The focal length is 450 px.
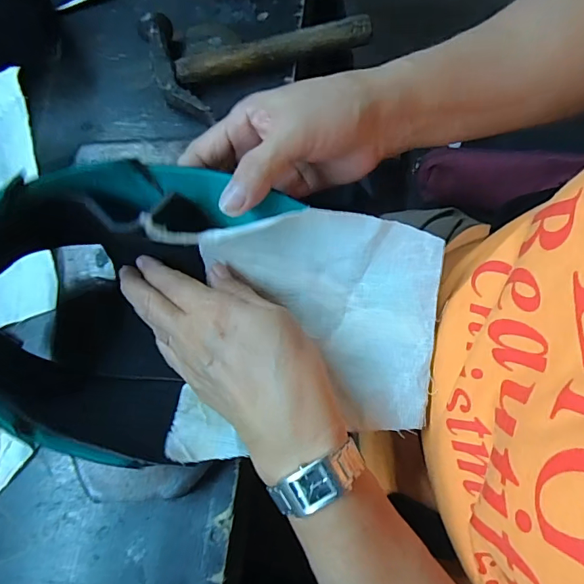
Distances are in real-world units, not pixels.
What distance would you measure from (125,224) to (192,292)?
5.2 centimetres

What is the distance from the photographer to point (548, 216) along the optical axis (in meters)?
0.23

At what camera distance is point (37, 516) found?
1.009 feet

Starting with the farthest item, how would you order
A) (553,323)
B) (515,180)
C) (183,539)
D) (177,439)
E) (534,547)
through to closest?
(515,180)
(183,539)
(177,439)
(553,323)
(534,547)

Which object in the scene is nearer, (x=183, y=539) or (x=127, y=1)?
(x=183, y=539)

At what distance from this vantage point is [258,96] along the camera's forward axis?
0.28 m

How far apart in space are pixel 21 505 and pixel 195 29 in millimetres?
413

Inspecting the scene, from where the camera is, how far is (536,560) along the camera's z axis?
0.18m

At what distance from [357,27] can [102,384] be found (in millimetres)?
343

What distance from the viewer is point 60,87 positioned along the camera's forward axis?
414mm

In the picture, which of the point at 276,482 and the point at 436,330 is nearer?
the point at 276,482

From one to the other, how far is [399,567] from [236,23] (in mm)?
441

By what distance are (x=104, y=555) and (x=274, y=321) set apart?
0.21m

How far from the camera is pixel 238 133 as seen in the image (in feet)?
0.92

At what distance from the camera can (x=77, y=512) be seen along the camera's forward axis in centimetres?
30.8

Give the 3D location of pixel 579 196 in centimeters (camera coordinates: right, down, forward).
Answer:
(13.8, -4.4, 21.7)

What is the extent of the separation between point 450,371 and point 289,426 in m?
0.12

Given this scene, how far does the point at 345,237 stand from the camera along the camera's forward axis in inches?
10.93

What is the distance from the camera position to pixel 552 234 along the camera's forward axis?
224mm

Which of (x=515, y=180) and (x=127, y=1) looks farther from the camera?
(x=515, y=180)

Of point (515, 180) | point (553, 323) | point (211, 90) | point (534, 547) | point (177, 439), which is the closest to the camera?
point (534, 547)

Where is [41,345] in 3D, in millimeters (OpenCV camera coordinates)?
(-193, 43, 349)

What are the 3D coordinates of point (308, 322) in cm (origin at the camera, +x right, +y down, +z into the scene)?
(1.2, 2.2, 30.4)
